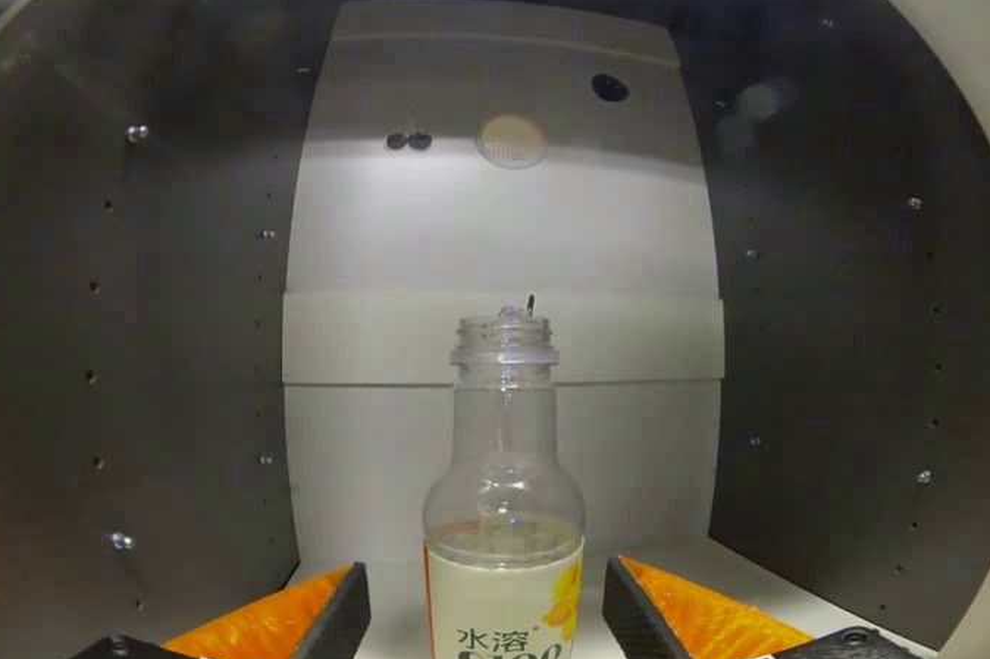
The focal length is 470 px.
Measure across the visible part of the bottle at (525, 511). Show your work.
Actual size ≈ 5.6 cm
Edge pixels: (423, 511), (582, 511)
Apparent size = 582 - 423 = 159 px
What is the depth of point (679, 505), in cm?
34.4
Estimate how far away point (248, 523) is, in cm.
23.1
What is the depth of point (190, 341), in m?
0.179
